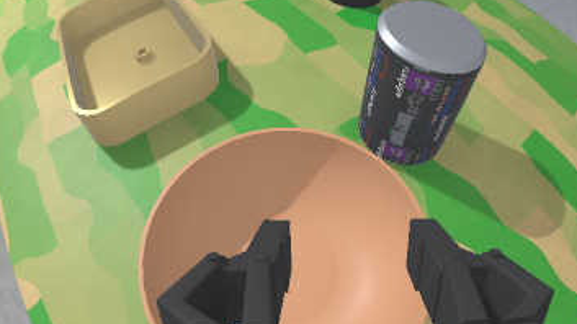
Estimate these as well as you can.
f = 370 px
> closer to camera: the bowl located at column 327, row 223 or the tray located at column 116, row 66?
The bowl
> What distance is the spot at column 394, row 67 from the camera at?
21.0 centimetres
> Which is more close to camera, the spot at column 489, row 190 or the can located at column 417, row 79?
The can located at column 417, row 79
> Camera distance of the spot at column 107, row 189?
28.1 centimetres
> Camera distance of the spot at column 286, row 164?
25.7 centimetres
> Tell me how far into the scene the spot at column 528, row 236 sits, measured from the camera.
24.4 centimetres
> Please report the distance between the lens and the spot at column 79, row 159.
29.9 centimetres
